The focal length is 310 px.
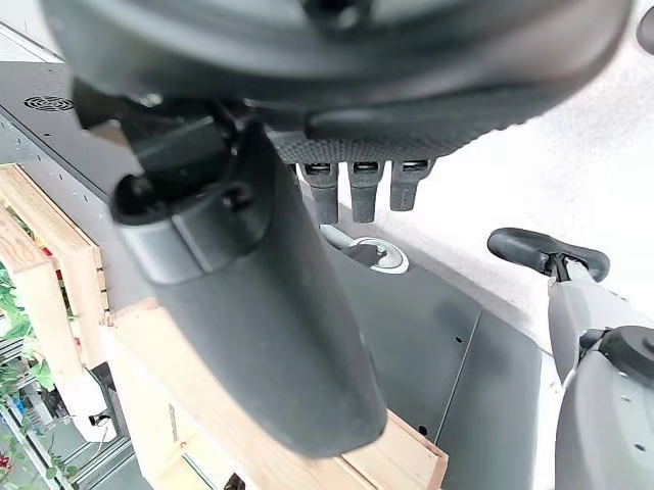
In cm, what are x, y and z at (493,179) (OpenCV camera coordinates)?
(30.0, -13.3, 55.0)

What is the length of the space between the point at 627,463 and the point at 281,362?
280mm

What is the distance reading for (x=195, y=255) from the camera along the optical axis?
5.3 cm

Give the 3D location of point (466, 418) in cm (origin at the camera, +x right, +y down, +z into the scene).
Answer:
(18.5, 21.4, 40.0)

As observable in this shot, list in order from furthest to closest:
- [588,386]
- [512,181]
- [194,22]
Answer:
[512,181] → [588,386] → [194,22]

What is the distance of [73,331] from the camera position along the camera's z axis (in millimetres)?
641

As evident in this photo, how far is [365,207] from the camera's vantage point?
0.211m

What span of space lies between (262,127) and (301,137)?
1.4 centimetres

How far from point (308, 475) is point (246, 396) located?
10.90 inches

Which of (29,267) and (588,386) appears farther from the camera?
(29,267)

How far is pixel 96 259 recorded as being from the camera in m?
0.649

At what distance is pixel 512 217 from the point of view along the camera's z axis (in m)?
0.555

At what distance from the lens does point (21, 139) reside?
684mm

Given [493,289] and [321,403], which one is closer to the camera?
[321,403]

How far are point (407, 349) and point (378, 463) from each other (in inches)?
7.15

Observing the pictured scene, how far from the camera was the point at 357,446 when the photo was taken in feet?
0.289

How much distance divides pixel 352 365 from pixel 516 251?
58.4 cm

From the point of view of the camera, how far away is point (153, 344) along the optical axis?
365 millimetres

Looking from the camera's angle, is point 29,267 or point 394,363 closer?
point 394,363

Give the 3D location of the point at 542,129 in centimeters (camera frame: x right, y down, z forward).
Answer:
(34.7, -19.9, 49.1)

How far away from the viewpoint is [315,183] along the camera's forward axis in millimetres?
147

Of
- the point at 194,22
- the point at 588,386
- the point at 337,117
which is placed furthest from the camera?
the point at 588,386

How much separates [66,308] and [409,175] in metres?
0.717
